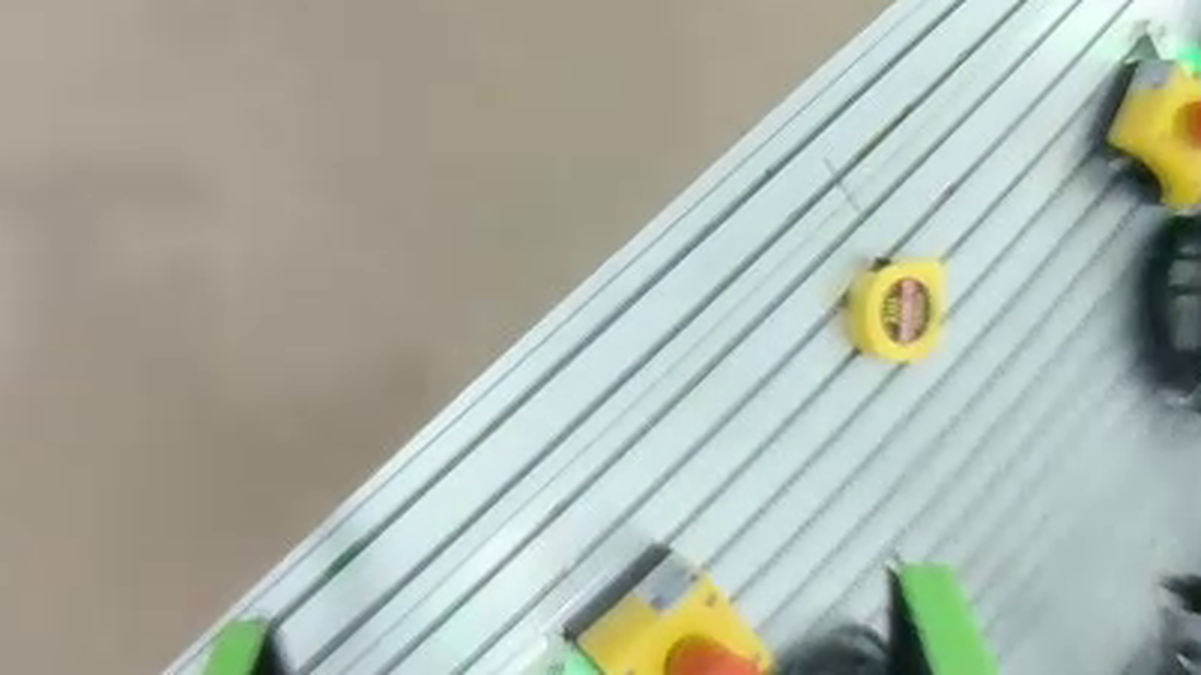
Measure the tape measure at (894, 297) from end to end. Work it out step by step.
Actual size ≈ 5.7 cm
Endpoints: (894, 261), (894, 359)
Size in pixels = 359 − 261 = 98 px
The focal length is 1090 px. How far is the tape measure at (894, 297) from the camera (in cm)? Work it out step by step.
Depth = focal length × actual size ÷ size in pixels = 1090 × 5.7 ÷ 98 = 63.4 cm
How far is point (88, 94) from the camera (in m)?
0.329
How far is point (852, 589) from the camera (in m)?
0.655
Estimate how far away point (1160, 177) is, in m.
0.672
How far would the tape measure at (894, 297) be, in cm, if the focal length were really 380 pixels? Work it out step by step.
Depth = focal length × actual size ÷ size in pixels = 380 × 5.7 ÷ 98 = 22.1 cm
